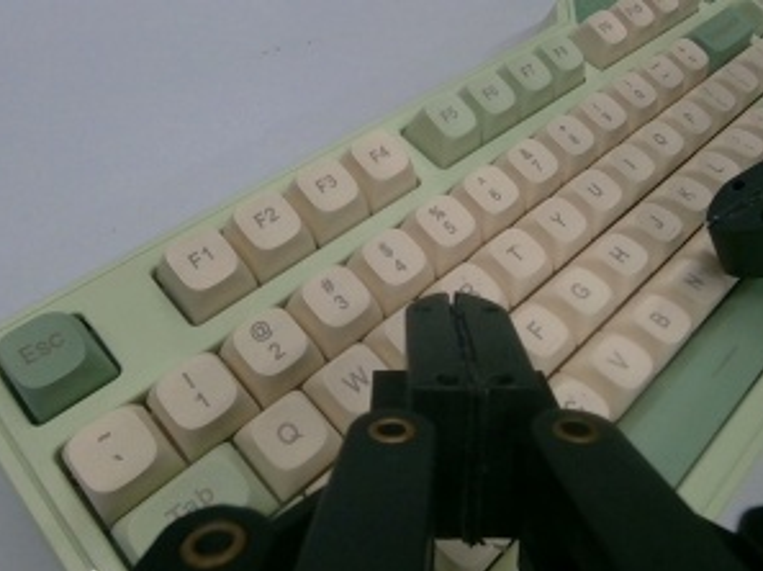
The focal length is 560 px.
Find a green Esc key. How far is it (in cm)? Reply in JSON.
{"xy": [55, 361], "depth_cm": 11.5}
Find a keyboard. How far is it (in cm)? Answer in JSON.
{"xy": [163, 394], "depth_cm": 11.5}
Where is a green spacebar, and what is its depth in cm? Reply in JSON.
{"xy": [679, 415], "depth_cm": 13.2}
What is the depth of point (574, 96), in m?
0.195
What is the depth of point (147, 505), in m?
0.107
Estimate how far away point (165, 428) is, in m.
0.117
